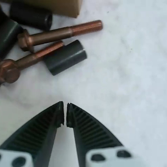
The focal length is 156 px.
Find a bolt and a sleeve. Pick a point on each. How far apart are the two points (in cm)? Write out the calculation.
Bolt: at (61, 33), depth: about 13.1 cm
Sleeve: at (65, 57), depth: about 12.2 cm
Gap across the image: about 2.2 cm
Depth gap = 13.1 - 12.2 = 0.9 cm
Total distance = sqrt(gap across the image^2 + depth gap^2) = sqrt(2.2^2 + 0.9^2) = 2.4 cm
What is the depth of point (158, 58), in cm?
13.4
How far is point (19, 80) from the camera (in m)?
0.138
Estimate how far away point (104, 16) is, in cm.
14.1
